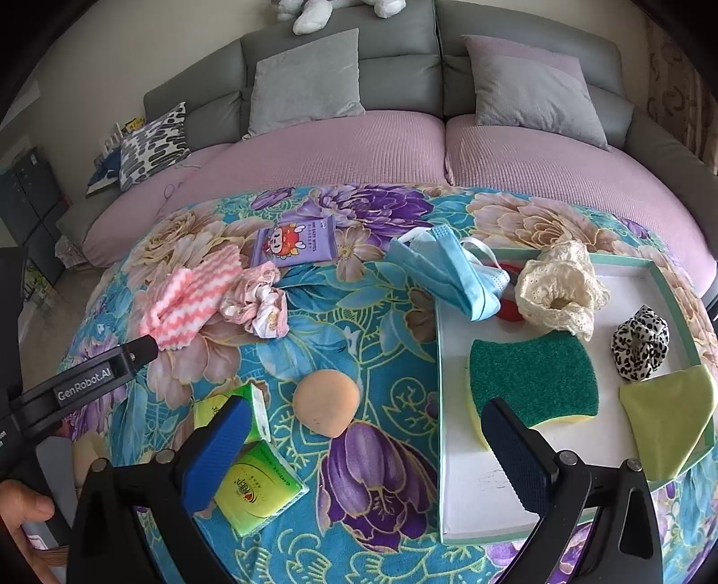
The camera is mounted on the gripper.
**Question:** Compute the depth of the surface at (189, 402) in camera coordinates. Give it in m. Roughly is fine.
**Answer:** 0.22m

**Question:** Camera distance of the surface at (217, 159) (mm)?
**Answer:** 660mm

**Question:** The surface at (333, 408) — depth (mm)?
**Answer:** 189mm

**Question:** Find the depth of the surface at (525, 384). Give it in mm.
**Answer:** 156mm

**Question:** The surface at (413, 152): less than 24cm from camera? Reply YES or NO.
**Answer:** NO

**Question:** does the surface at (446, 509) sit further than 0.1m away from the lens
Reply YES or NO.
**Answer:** YES

